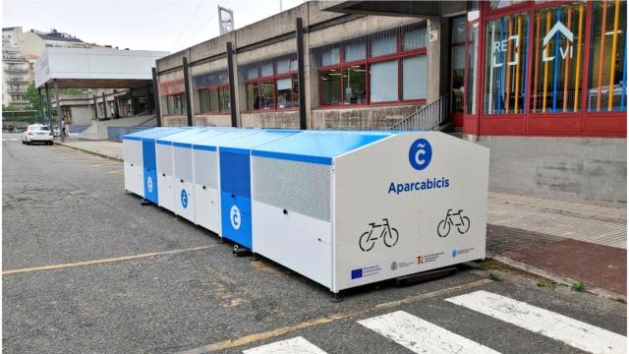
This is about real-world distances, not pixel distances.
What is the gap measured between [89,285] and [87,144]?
34753 mm

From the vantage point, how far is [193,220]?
8477 mm

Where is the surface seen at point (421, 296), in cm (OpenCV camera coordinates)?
(116, 130, 515)

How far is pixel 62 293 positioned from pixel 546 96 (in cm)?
952

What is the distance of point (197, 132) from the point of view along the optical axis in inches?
386

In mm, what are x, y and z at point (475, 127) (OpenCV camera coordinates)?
(3909, -1207, 11508)

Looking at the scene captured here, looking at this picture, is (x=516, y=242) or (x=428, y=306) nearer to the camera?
(x=428, y=306)

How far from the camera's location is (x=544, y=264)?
5.95 m

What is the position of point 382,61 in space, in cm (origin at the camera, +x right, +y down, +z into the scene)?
(233, -393, 1611)

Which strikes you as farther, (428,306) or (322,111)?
(322,111)

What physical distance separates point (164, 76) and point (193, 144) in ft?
98.7

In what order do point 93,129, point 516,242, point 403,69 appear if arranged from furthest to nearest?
point 93,129, point 403,69, point 516,242

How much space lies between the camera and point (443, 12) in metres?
12.9

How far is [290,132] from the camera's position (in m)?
7.15

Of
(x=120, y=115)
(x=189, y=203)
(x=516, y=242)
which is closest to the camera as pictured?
(x=516, y=242)

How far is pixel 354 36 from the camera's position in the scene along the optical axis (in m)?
16.9

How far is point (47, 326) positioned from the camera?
4.45m

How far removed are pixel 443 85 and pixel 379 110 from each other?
2.94 metres

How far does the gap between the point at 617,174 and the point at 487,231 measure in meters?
3.11

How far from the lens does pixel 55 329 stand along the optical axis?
4383mm

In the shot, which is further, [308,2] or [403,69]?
[308,2]

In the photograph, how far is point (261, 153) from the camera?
246 inches

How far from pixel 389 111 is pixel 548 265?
33.9ft
